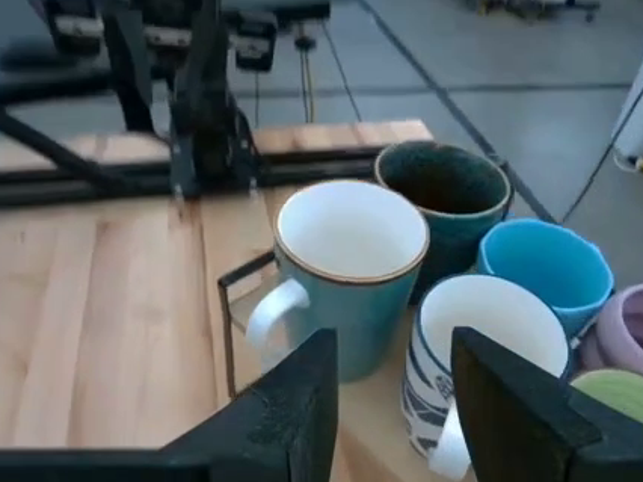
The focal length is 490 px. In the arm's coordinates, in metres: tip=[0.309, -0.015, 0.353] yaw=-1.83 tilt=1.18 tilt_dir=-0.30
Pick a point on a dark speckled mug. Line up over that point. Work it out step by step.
Dark speckled mug: pixel (450, 182)
Spot straight below the gripper: below the image
Error right in the image ≈ 0.081 m
Error up in the image ≈ 0.270 m
Image right, in the arm's axes = (cos(yaw), sin(yaw)) = (cos(-1.83), sin(-1.83)) = (-0.256, -0.967)
Image up, in the arm's axes = (-sin(yaw), cos(yaw)) = (0.967, -0.256)
Move = error right × image right + error up × image up = 0.081 × (-0.256, -0.967) + 0.270 × (0.967, -0.256) = (0.240, -0.147) m
New position = tip + move = (0.309, -0.015) + (0.240, -0.147) = (0.549, -0.162) m
Length of the move = √(0.240² + (-0.147)²) = 0.281 m
Lined up already (within 0.02 m)? 0.281 ≥ 0.02, so no
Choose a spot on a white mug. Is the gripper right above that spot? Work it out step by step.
White mug: pixel (473, 301)
Spot straight below the gripper: below the image
Error right in the image ≈ 0.070 m
Error up in the image ≈ 0.125 m
Image right, in the arm's axes = (cos(yaw), sin(yaw)) = (cos(-1.83), sin(-1.83)) = (-0.256, -0.967)
Image up, in the arm's axes = (-sin(yaw), cos(yaw)) = (0.967, -0.256)
Move = error right × image right + error up × image up = 0.070 × (-0.256, -0.967) + 0.125 × (0.967, -0.256) = (0.103, -0.100) m
New position = tip + move = (0.309, -0.015) + (0.103, -0.100) = (0.412, -0.115) m
Length of the move = √(0.103² + (-0.100)²) = 0.144 m
Lined up (within 0.02 m)? 0.144 ≥ 0.02, so no
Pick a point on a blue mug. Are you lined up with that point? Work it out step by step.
Blue mug: pixel (533, 253)
Spot straight below the gripper: below the image
Error right in the image ≈ 0.136 m
Error up in the image ≈ 0.204 m
Image right, in the arm's axes = (cos(yaw), sin(yaw)) = (cos(-1.83), sin(-1.83)) = (-0.256, -0.967)
Image up, in the arm's axes = (-sin(yaw), cos(yaw)) = (0.967, -0.256)
Move = error right × image right + error up × image up = 0.136 × (-0.256, -0.967) + 0.204 × (0.967, -0.256) = (0.162, -0.184) m
New position = tip + move = (0.309, -0.015) + (0.162, -0.184) = (0.471, -0.199) m
Length of the move = √(0.162² + (-0.184)²) = 0.245 m
Lined up (within 0.02 m)? 0.245 ≥ 0.02, so no
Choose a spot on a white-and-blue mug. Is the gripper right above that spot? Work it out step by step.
White-and-blue mug: pixel (349, 230)
Spot straight below the gripper: below the image
Error right in the image ≈ -0.003 m
Error up in the image ≈ 0.167 m
Image right, in the arm's axes = (cos(yaw), sin(yaw)) = (cos(-1.83), sin(-1.83)) = (-0.256, -0.967)
Image up, in the arm's axes = (-sin(yaw), cos(yaw)) = (0.967, -0.256)
Move = error right × image right + error up × image up = -0.003 × (-0.256, -0.967) + 0.167 × (0.967, -0.256) = (0.162, -0.040) m
New position = tip + move = (0.309, -0.015) + (0.162, -0.040) = (0.471, -0.055) m
Length of the move = √(0.162² + (-0.040)²) = 0.167 m
Lined up (within 0.02 m)? 0.167 ≥ 0.02, so no
